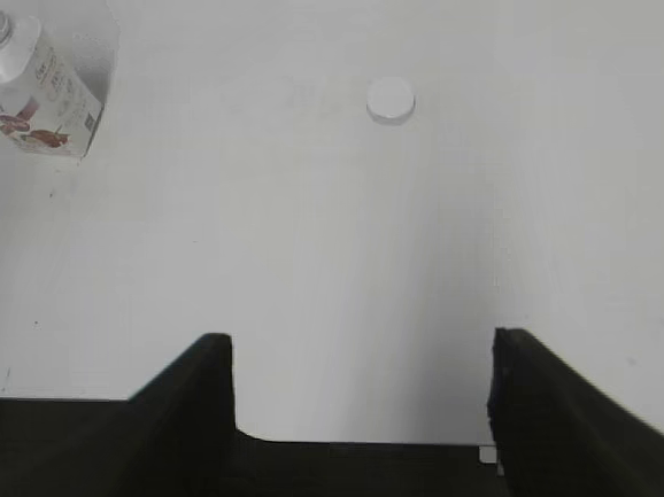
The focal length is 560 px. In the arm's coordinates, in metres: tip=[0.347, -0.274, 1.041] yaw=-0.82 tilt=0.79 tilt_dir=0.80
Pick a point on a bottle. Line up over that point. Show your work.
Bottle: pixel (48, 109)
Where the gripper would land: (378, 434)
Gap right in the image ≈ -0.228 m
Gap up in the image ≈ 0.223 m
Image right, in the arm's axes = (cos(yaw), sin(yaw)) = (cos(-0.82), sin(-0.82)) = (0.682, -0.731)
Image up, in the arm's axes = (-sin(yaw), cos(yaw)) = (0.731, 0.682)
Move = gap right · image right + gap up · image up = -0.228 · (0.682, -0.731) + 0.223 · (0.731, 0.682) = (0.008, 0.319) m
Target = tip + move = (0.347, -0.274) + (0.008, 0.319) = (0.355, 0.045) m
Length of the move = √(0.008² + 0.319²) = 0.319 m
Lined up before moving (within 0.02 m)? 0.319 ≥ 0.02, so no
